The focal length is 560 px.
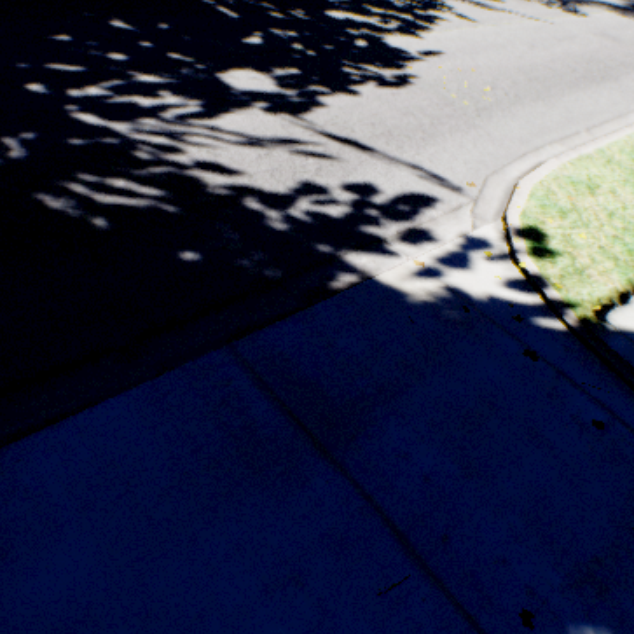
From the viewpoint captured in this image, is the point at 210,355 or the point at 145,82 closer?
the point at 210,355

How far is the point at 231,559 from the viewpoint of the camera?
320cm

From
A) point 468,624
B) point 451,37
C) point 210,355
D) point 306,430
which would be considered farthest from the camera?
point 451,37

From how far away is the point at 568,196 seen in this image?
681 centimetres

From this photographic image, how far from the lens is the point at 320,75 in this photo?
832cm

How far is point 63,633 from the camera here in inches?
112

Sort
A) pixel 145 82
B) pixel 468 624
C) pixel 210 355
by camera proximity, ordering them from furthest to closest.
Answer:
pixel 145 82 → pixel 210 355 → pixel 468 624

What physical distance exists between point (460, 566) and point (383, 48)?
29.6 feet

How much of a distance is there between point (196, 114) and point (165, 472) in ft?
15.7

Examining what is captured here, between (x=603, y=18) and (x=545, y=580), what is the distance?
54.1 ft

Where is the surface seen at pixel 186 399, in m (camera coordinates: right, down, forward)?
(-0.89, 0.54, 3.89)

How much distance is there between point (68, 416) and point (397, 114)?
618 centimetres

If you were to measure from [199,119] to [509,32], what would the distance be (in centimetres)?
890

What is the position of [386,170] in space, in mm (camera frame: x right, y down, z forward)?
(847, -1802, 6624)

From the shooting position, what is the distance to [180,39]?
8.35 m

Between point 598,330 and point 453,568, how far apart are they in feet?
9.10

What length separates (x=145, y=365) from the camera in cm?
403

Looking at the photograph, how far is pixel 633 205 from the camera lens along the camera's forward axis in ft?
22.9

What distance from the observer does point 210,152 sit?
618 cm

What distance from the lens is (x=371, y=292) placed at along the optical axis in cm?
501

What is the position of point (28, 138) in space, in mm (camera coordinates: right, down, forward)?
(-3025, -1891, 5736)

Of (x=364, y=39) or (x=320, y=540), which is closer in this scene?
(x=320, y=540)
